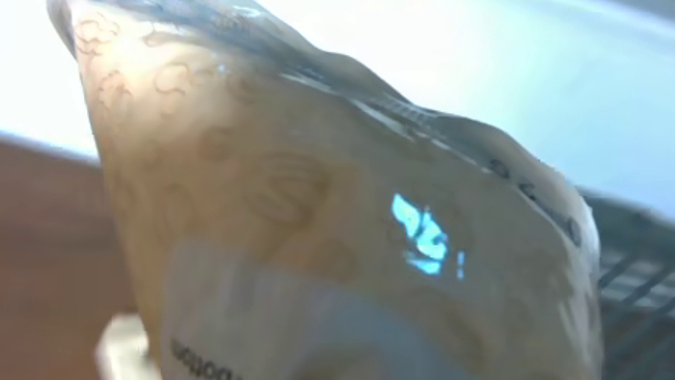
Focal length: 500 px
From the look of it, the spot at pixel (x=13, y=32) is 21.2 in from the camera.
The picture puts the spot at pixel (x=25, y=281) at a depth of 21.1 in.
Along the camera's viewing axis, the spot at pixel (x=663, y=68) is 17.8 in out.
